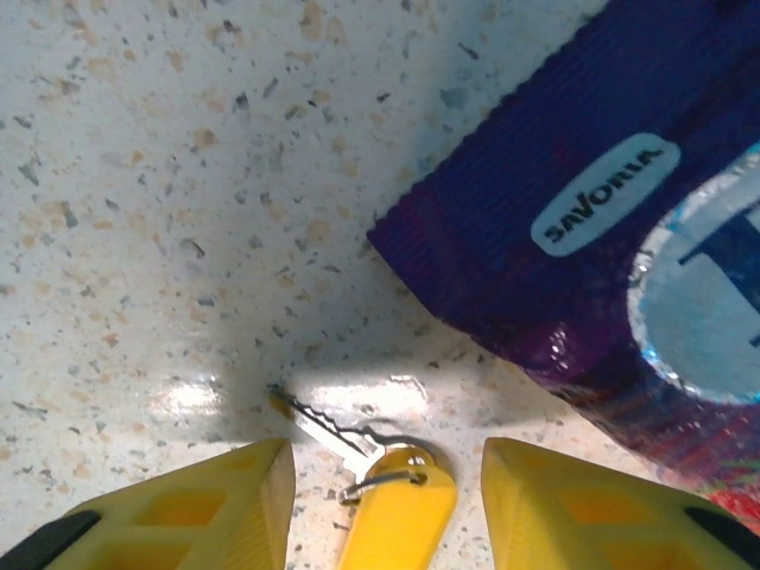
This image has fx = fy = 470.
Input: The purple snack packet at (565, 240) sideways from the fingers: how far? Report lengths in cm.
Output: right: 2.7 cm
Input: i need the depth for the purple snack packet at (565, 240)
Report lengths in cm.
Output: 7.1 cm
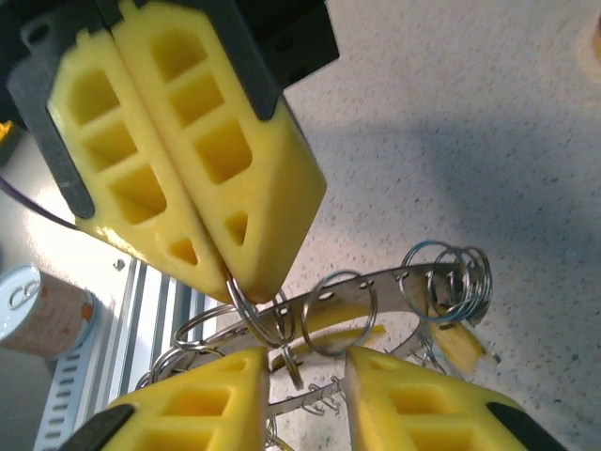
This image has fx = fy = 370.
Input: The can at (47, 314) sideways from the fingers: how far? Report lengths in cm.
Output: left: 22.6 cm
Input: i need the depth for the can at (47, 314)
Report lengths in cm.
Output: 32.0 cm
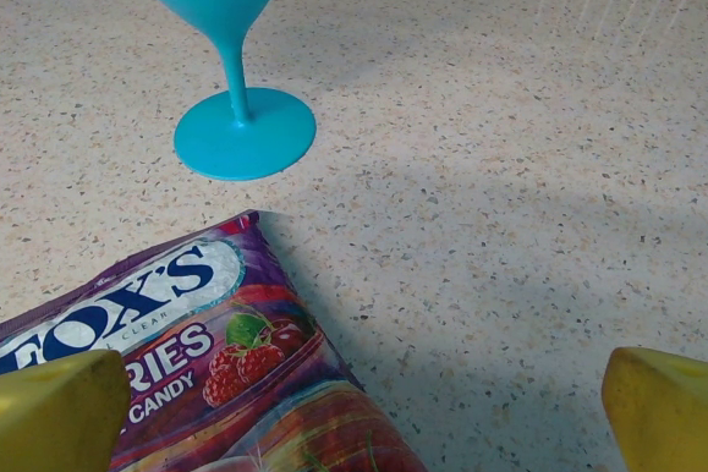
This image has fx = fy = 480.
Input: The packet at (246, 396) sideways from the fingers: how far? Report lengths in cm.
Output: left: 3.2 cm
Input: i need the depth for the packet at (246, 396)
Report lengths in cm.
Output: 13.3 cm
